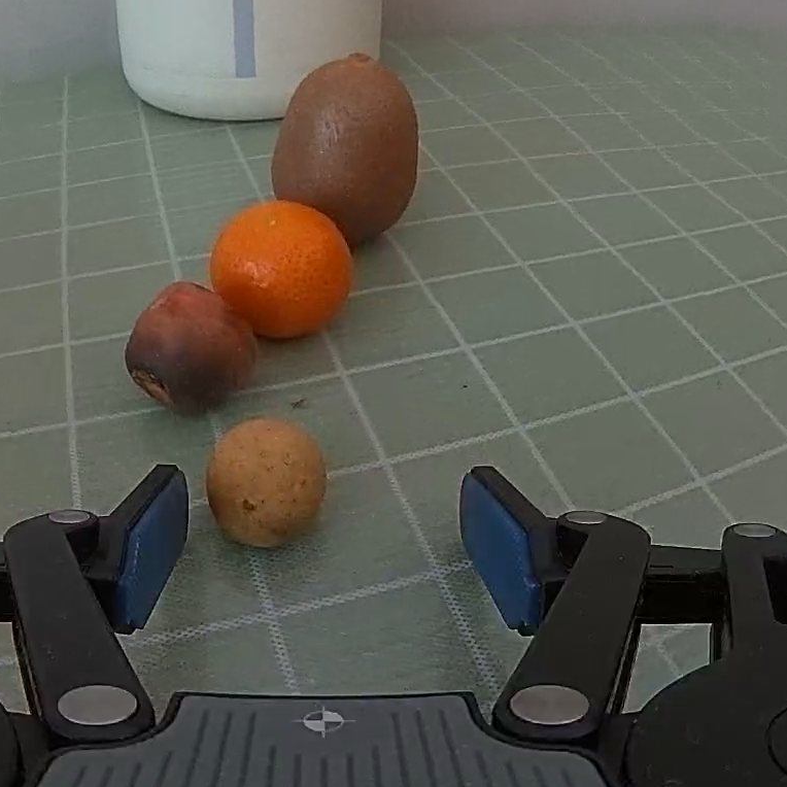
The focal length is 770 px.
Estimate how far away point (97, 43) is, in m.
0.414
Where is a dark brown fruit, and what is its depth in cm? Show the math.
Pixel: (344, 155)
Opposite edges: (288, 104), (415, 186)
Size in the image = √((415 - 288)² + (186 - 104)²) = 151 px
Physical size ≈ 4.7 cm
Distance from the camera = focal length · physical size / size in the image = 770 · 4.7 / 151 = 24.0 cm
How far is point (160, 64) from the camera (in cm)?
32.8
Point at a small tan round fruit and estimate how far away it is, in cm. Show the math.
Pixel: (264, 480)
Opposite edges: (266, 418), (266, 547)
Size in the image = 547 - 418 = 129 px
Physical size ≈ 2.7 cm
Distance from the camera = focal length · physical size / size in the image = 770 · 2.7 / 129 = 16.1 cm
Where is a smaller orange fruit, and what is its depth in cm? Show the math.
Pixel: (281, 262)
Opposite edges: (233, 217), (333, 317)
Size in the image = √((333 - 233)² + (317 - 217)²) = 141 px
Physical size ≈ 3.8 cm
Distance from the camera = focal length · physical size / size in the image = 770 · 3.8 / 141 = 20.8 cm
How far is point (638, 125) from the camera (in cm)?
34.4
